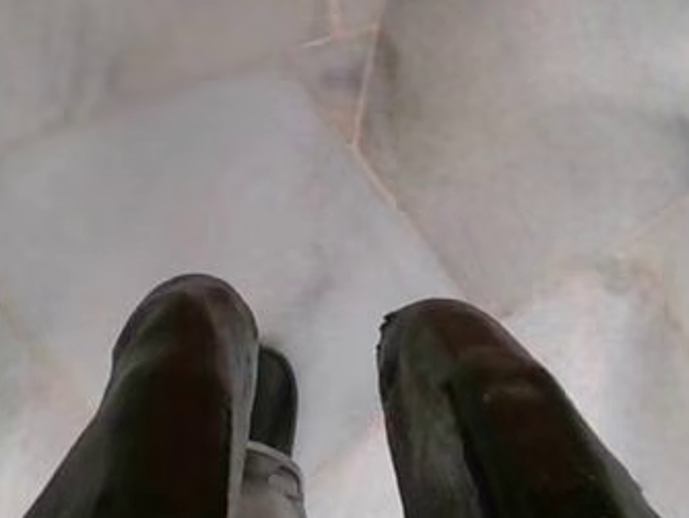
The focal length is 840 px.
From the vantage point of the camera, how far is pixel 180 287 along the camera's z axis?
0.089m

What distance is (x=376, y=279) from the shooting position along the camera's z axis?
62.4 cm

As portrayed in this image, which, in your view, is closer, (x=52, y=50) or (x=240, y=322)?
(x=240, y=322)

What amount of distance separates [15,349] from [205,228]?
0.564ft

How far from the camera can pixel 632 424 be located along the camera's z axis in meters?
0.640

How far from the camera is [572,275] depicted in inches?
25.03

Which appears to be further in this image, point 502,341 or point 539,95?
point 539,95

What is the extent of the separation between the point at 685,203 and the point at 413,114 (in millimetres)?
213

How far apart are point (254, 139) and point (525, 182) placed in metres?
0.203

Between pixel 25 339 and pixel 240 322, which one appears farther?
pixel 25 339

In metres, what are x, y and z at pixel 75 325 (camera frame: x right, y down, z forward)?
(-0.204, 0.050, 0.608)

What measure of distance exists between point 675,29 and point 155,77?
385mm

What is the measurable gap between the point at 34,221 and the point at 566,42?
16.43 inches

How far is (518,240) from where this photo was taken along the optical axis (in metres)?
0.633

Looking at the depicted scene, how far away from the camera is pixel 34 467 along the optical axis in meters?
0.608

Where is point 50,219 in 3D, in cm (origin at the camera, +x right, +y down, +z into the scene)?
(-22.1, -2.9, 60.7)

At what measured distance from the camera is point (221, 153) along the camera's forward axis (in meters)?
0.616

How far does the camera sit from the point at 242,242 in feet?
2.024

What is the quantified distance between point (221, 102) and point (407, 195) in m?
0.154

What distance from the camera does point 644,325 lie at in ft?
2.101

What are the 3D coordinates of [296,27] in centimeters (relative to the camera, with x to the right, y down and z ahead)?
(-3.7, -17.0, 62.1)
